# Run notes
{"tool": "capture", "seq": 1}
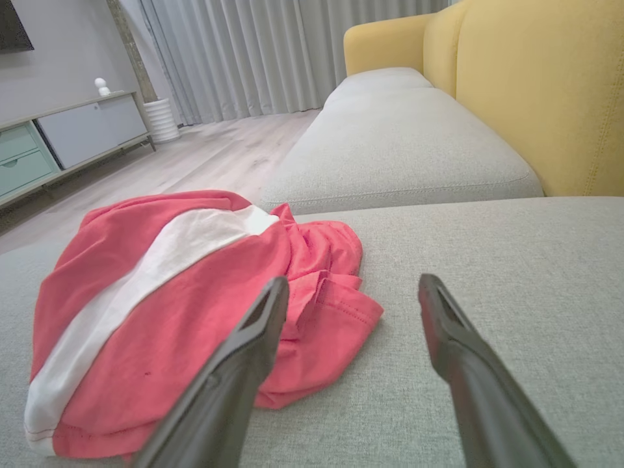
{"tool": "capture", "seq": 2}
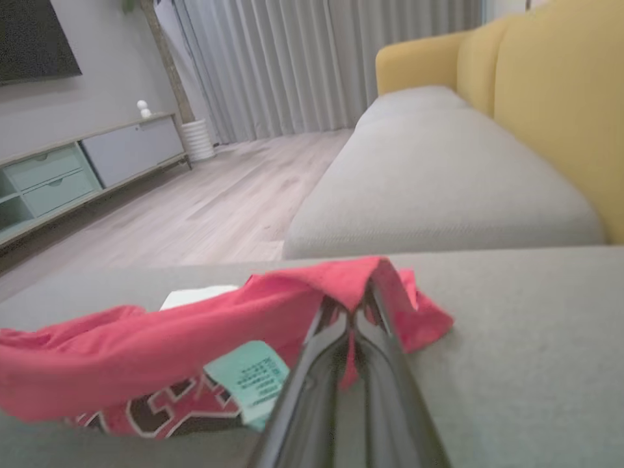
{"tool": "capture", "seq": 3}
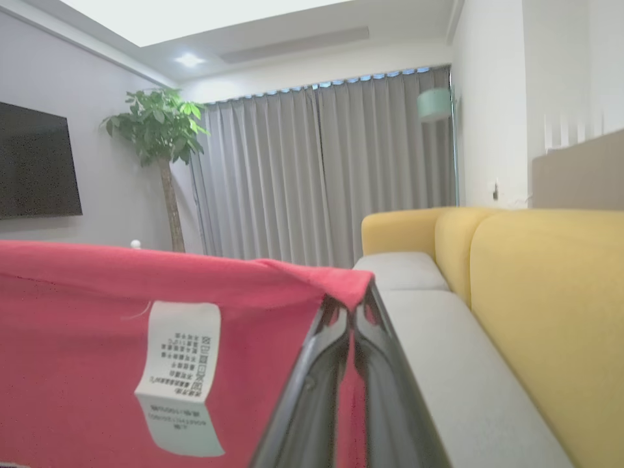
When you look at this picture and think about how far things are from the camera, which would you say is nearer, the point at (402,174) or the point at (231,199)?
The point at (402,174)
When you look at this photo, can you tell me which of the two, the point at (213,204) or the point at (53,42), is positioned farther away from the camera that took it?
The point at (213,204)
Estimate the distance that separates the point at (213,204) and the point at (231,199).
Roughly 9.6 in
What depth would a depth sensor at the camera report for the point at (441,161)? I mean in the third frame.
Roughly 129.2 in
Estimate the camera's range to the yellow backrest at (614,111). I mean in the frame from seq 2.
Roughly 18.3 in
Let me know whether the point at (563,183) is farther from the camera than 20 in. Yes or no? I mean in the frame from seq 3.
Yes
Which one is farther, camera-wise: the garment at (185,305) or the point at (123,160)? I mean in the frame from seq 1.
The point at (123,160)
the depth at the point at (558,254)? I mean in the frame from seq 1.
Roughly 10.7 in
